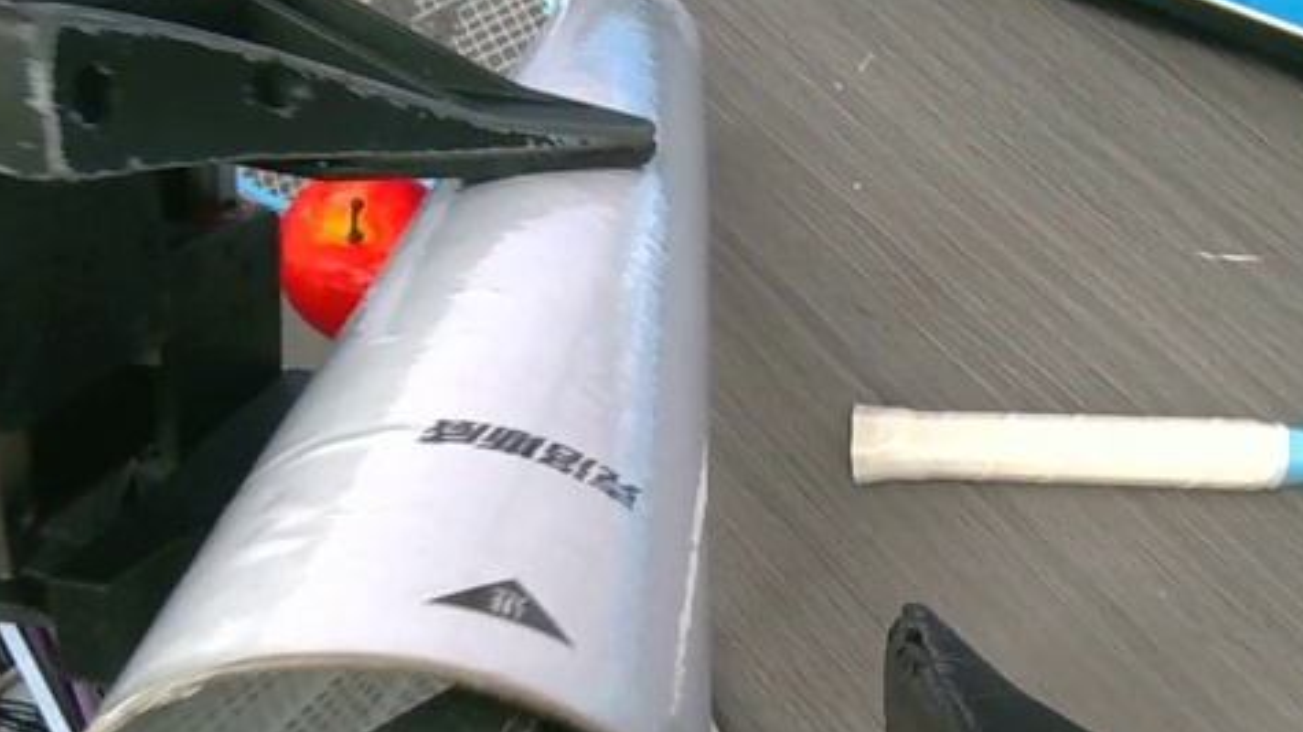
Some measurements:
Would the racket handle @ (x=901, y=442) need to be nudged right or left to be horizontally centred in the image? left
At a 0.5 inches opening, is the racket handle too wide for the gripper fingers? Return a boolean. True
